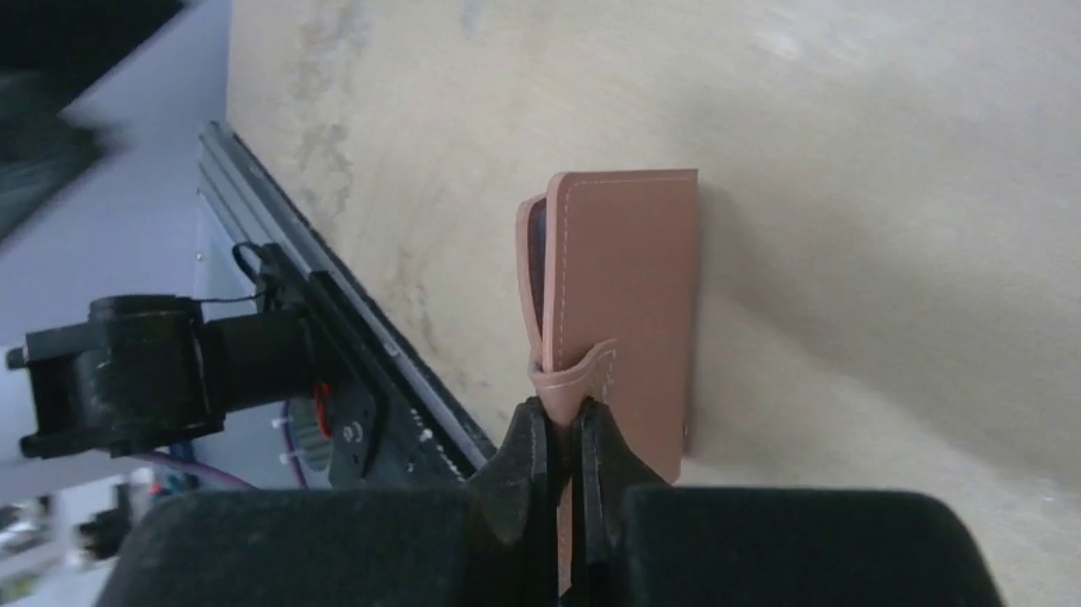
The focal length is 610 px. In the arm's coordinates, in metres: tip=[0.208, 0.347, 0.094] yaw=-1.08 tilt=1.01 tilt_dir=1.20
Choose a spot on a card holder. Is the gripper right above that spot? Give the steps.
Card holder: pixel (628, 293)
Where the gripper would land: (632, 369)
Gap right in the image ≈ -0.001 m
Gap up in the image ≈ 0.021 m
Image right, in the arm's axes = (cos(yaw), sin(yaw)) = (cos(-1.08), sin(-1.08)) = (0.471, -0.882)
Image up, in the arm's axes = (-sin(yaw), cos(yaw)) = (0.882, 0.471)
Move = gap right · image right + gap up · image up = -0.001 · (0.471, -0.882) + 0.021 · (0.882, 0.471) = (0.018, 0.011) m
Goal = tip + move = (0.208, 0.347) + (0.018, 0.011) = (0.226, 0.358) m
Length of the move = √(0.018² + 0.011²) = 0.021 m
Lined up (within 0.02 m)? 0.021 ≥ 0.02, so no
